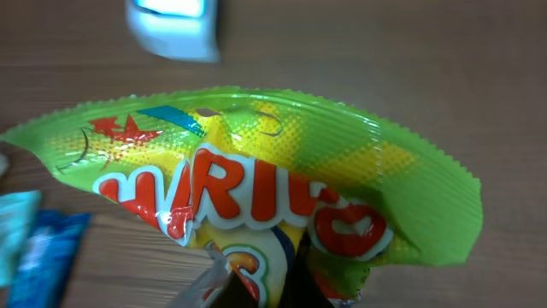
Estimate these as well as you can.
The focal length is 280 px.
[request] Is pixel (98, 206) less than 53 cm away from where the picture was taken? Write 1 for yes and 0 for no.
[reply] 1
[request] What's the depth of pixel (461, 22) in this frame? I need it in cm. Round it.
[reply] about 34 cm
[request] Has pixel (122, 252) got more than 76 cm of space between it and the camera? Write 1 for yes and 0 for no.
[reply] 0
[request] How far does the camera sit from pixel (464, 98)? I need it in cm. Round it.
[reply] about 33 cm
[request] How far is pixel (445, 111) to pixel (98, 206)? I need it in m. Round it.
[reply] about 0.45 m
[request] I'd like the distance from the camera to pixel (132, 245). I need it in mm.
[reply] about 345 mm
